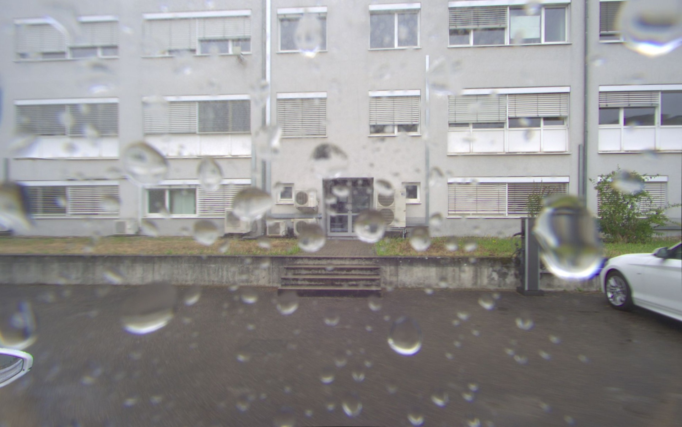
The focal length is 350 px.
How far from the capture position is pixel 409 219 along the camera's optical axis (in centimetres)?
1273

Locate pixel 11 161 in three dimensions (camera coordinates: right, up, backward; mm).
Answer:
(-13077, 2235, -13835)

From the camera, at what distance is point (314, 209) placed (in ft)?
42.6

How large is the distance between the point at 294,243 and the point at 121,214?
25.7ft

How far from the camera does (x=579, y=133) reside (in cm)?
1233

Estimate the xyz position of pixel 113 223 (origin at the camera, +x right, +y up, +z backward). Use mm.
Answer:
(-8903, -145, -13593)

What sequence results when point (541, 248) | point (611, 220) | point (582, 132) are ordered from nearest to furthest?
1. point (541, 248)
2. point (611, 220)
3. point (582, 132)

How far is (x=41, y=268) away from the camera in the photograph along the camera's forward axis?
791cm

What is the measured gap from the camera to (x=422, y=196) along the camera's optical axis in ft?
41.8

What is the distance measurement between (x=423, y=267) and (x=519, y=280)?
1.98 metres

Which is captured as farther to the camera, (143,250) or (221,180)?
(221,180)

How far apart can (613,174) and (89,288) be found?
1394cm

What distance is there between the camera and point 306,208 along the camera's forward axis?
13047 millimetres

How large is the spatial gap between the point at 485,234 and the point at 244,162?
924 cm

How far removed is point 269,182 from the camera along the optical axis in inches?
514

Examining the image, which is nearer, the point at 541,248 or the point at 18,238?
the point at 541,248

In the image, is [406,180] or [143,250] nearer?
[143,250]

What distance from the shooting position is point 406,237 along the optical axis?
12.5 metres

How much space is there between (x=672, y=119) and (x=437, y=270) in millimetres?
15064

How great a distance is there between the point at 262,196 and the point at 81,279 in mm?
6334

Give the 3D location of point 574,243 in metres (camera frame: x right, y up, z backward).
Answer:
(7.05, -0.67, -10.57)

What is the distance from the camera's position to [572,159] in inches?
486

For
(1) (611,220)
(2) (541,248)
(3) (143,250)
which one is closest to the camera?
(2) (541,248)
